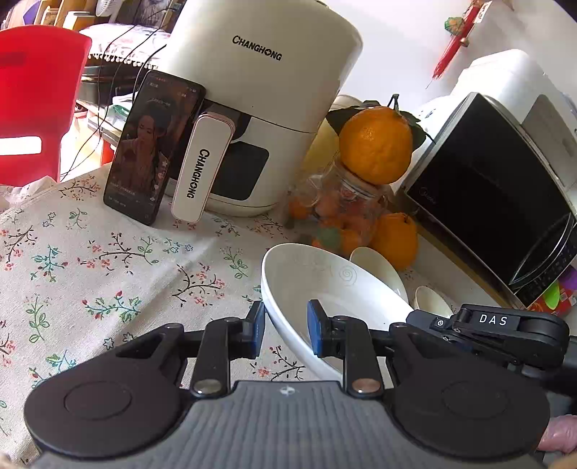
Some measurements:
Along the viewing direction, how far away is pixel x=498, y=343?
4.7 inches
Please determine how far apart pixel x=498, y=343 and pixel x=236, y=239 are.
11.1 inches
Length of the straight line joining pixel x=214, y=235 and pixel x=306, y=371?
7.1 inches
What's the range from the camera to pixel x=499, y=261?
16.5 inches
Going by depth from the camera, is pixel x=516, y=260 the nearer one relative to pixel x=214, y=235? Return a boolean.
false
